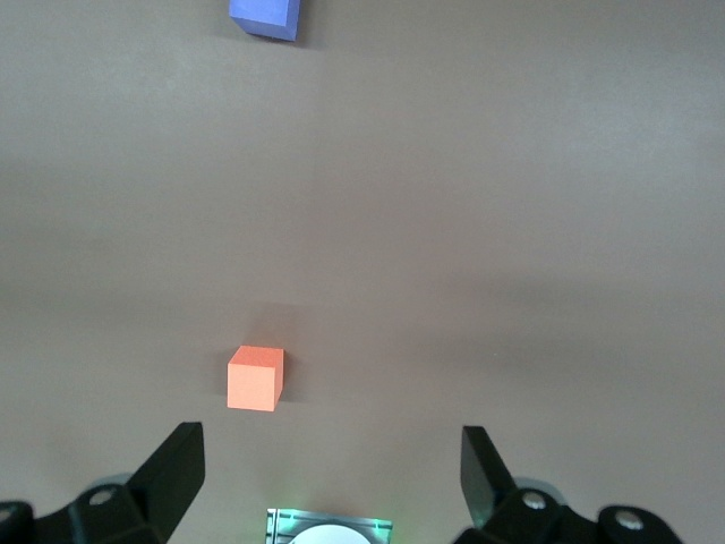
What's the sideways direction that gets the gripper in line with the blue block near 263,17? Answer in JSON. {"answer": "left"}
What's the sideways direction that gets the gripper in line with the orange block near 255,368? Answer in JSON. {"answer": "left"}
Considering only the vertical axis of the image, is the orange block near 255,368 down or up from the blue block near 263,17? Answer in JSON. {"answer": "down"}
